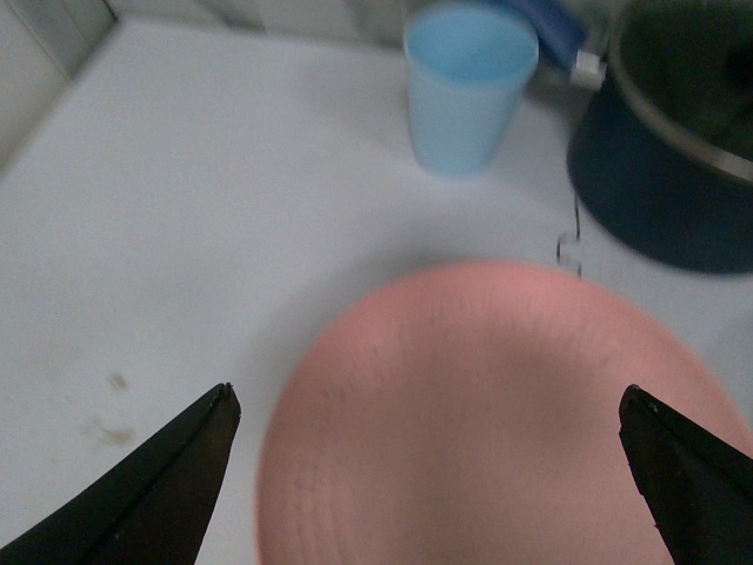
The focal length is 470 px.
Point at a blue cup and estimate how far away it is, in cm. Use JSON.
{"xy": [472, 53], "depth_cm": 29.7}
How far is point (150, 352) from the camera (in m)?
0.27
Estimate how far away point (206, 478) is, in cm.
8.6
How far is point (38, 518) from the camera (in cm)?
22.5
